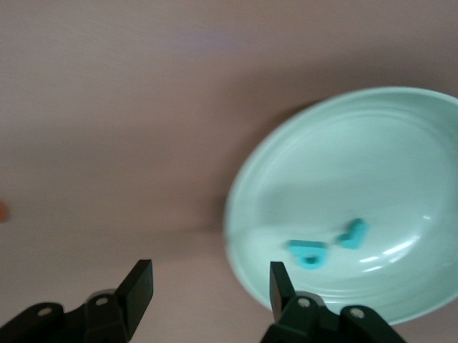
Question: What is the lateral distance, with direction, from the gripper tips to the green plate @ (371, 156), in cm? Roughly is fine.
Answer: 11 to the right

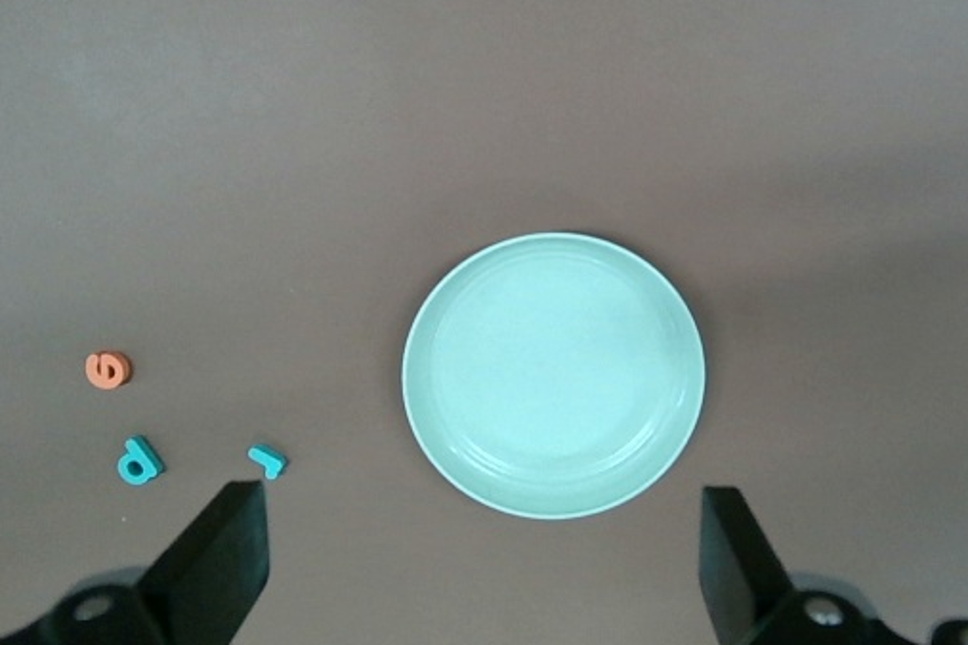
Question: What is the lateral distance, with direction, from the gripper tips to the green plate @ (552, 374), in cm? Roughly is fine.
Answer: 2 to the right

